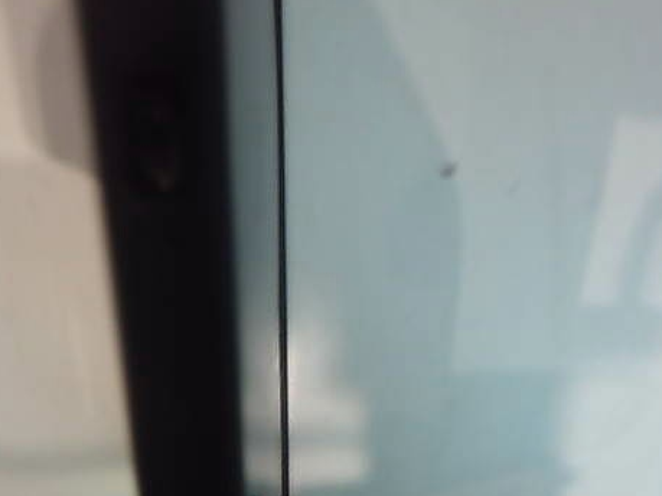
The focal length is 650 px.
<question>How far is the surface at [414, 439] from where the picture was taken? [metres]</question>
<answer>0.161 m.</answer>
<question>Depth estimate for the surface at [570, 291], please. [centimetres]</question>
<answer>14.3 cm.</answer>
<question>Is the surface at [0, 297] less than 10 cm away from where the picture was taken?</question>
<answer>No.</answer>
